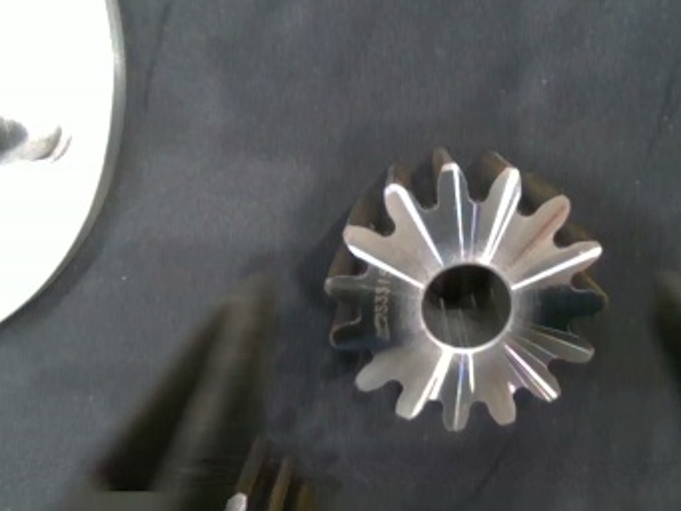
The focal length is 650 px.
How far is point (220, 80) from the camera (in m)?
0.130
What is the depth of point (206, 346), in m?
0.101
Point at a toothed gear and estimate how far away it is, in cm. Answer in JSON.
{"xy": [510, 292], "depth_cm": 11.1}
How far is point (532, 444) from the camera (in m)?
0.160
